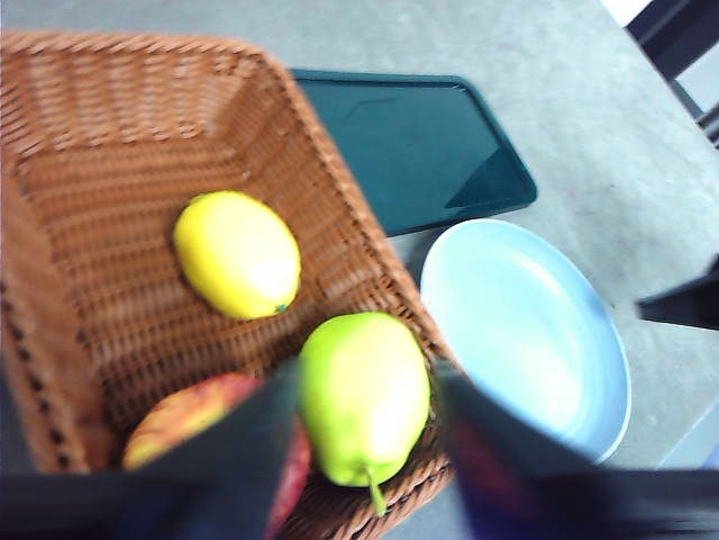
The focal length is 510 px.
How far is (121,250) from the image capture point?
0.941 feet

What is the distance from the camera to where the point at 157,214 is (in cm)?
30.9

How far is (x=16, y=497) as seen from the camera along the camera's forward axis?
0.05m

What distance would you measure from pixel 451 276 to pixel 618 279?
0.721 ft

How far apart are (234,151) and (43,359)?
7.99 inches

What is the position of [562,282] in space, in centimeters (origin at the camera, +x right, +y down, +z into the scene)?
(17.8, 1.1, 46.7)

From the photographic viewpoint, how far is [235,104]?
1.148 feet

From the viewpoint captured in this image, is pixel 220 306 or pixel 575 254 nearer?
pixel 220 306

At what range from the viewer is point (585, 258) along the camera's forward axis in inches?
20.24

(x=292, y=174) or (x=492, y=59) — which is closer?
(x=292, y=174)

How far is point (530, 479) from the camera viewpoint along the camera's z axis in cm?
7.1

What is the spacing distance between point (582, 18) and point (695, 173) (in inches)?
12.43

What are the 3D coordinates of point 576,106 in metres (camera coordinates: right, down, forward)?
(0.275, -0.216, 0.674)

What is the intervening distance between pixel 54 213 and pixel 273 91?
0.15 m

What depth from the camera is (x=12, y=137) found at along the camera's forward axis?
10.93 inches

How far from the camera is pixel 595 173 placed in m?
0.61

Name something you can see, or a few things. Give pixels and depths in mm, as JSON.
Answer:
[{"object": "smooth yellow lemon", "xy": [237, 254], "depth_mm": 260}, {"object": "woven brown basket", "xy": [102, 125], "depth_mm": 309}, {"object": "red apple", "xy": [185, 415], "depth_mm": 196}, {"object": "green pear", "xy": [362, 394], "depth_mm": 238}]

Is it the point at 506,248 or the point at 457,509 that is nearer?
the point at 457,509
